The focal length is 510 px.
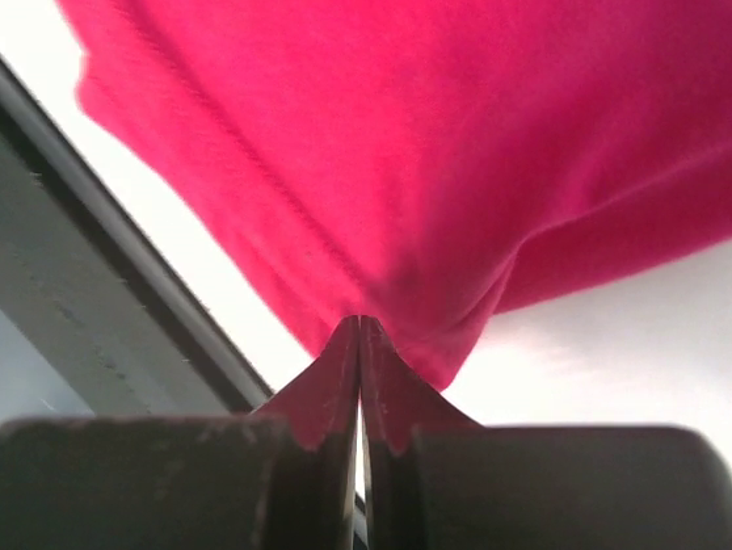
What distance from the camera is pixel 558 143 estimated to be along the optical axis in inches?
4.43

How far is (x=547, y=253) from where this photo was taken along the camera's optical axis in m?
0.130

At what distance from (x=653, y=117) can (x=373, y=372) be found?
7.7cm

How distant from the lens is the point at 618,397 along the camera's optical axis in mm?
147

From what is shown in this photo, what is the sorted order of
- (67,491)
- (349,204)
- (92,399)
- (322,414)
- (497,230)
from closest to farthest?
(67,491), (322,414), (497,230), (349,204), (92,399)

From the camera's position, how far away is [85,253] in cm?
23.3

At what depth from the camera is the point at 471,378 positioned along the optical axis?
0.553 ft

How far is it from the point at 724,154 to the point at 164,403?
10.44 inches

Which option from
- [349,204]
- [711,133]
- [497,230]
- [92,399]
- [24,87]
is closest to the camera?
[711,133]

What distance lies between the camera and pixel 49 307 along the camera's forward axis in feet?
0.897

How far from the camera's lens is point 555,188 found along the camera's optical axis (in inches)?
4.56

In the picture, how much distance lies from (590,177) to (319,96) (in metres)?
0.070

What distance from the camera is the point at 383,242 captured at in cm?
14.6

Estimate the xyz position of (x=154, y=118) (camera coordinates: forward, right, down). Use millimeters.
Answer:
(150, -63, -47)

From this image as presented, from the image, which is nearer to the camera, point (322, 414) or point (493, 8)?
point (322, 414)

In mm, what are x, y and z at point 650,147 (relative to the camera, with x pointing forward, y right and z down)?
(106, 60, -27)

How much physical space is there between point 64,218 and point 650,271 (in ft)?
0.751

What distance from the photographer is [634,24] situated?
0.097 metres

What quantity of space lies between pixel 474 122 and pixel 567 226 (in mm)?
34

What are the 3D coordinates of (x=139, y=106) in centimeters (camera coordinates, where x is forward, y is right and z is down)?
(14.9, -6.7, -5.0)

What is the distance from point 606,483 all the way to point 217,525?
23mm

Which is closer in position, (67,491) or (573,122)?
(67,491)

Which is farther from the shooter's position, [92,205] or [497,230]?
[92,205]
